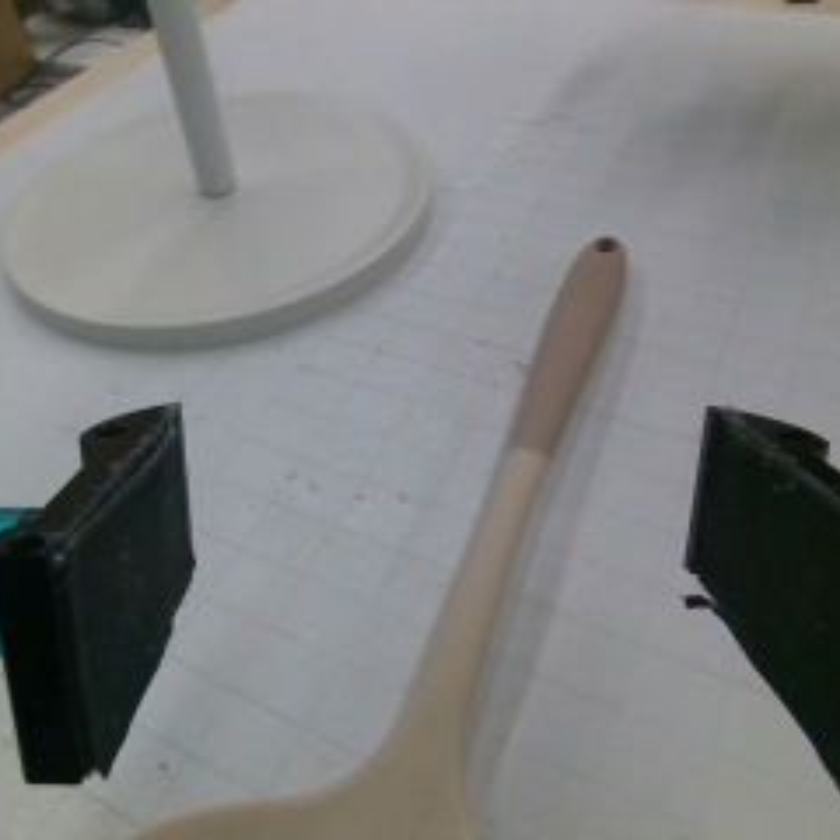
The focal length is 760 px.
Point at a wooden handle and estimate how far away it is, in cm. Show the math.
Pixel: (575, 327)
Opposite edges: (544, 335), (596, 356)
Apparent size = √((596 - 544)² + (356 - 335)²) = 56 px
Physical size ≈ 2.0 cm
Distance = focal length × physical size / apparent size = 760 × 2.0 / 56 = 27.1 cm
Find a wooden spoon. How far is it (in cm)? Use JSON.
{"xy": [400, 799], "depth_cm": 18.4}
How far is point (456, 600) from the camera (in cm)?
21.9
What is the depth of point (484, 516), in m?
0.236
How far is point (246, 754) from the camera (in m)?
0.195
